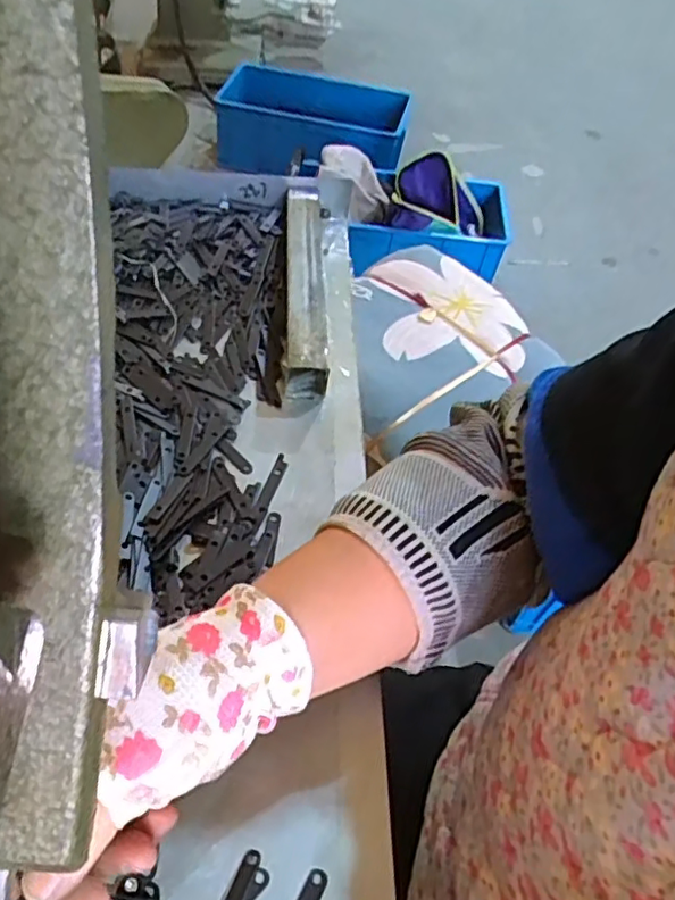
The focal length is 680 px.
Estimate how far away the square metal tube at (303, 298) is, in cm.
56.0
